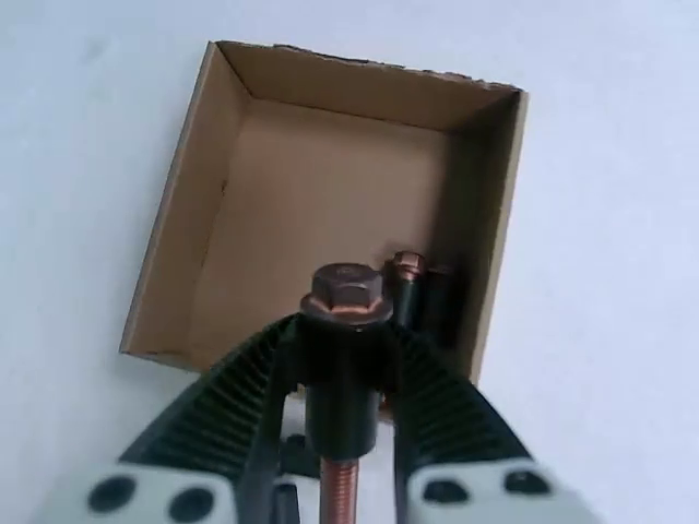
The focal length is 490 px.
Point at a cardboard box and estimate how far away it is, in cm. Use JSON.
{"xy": [198, 209], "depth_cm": 25.3}
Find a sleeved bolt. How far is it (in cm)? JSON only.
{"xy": [345, 293], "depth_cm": 11.9}
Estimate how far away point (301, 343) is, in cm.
12.4
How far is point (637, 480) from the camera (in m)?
0.229
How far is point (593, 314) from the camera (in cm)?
24.5
